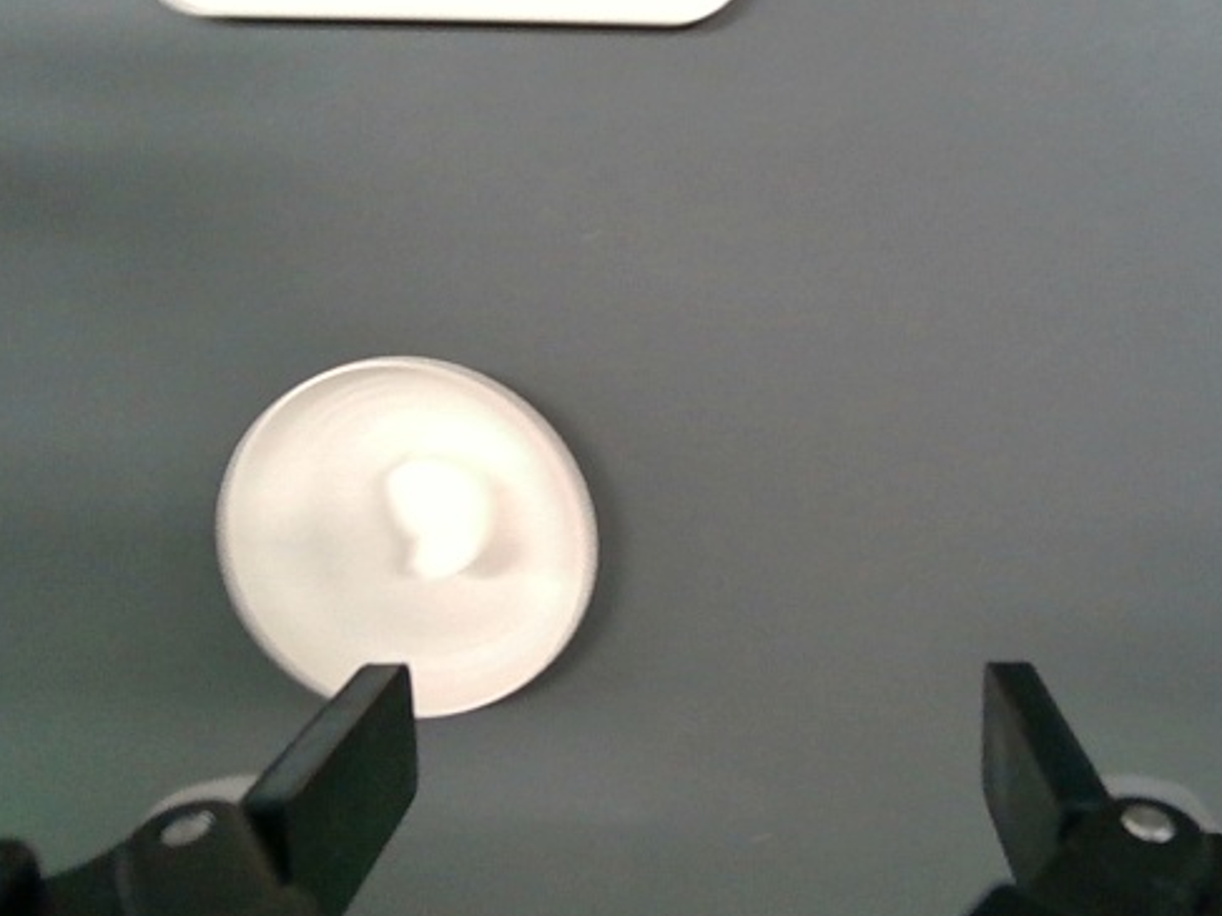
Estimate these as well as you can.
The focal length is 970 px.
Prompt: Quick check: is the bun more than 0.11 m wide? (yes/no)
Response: No

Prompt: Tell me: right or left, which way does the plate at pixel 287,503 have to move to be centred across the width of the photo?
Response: right

